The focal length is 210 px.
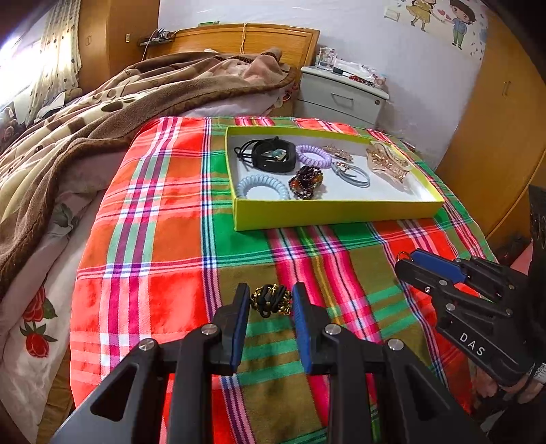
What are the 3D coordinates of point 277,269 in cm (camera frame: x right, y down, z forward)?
(0.5, 2.6, 15.4)

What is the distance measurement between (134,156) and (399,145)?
0.53 m

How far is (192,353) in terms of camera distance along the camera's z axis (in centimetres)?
6.1

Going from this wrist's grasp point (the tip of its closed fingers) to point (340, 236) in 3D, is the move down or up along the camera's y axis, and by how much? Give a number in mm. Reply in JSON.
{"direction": "up", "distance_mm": 33}

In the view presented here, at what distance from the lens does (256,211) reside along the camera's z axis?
0.16m

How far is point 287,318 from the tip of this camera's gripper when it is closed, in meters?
0.03

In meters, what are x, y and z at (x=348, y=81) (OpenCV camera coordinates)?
(0.334, -0.648, 0.671)

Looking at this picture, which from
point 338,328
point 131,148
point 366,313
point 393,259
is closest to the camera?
point 338,328

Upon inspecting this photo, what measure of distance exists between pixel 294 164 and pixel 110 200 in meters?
0.21

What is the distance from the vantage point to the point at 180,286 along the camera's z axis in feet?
0.44

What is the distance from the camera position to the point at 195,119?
308 mm

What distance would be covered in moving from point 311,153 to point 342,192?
8.9 cm

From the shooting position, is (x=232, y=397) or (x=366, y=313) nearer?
(x=232, y=397)

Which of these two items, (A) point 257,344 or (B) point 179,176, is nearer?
(A) point 257,344

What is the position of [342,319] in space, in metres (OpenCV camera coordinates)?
(0.053, 0.061, 0.137)

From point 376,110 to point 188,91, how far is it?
757 millimetres

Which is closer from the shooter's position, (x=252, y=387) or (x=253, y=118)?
(x=252, y=387)

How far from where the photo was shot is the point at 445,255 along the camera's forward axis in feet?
0.63

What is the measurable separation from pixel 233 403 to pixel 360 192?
244 mm

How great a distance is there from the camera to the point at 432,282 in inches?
4.65

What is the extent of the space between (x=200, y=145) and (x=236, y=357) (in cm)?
26.1

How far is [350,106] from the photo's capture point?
0.75 metres

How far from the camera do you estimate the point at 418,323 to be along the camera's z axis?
13.6cm

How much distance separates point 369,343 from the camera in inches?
2.77

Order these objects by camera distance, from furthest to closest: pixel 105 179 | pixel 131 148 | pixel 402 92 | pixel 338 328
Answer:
pixel 402 92
pixel 105 179
pixel 131 148
pixel 338 328

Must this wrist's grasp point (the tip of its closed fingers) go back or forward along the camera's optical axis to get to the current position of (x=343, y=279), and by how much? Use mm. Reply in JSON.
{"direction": "forward", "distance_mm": 29}

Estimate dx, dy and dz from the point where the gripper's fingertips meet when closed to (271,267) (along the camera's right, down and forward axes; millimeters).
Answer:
(1, -10, 24)
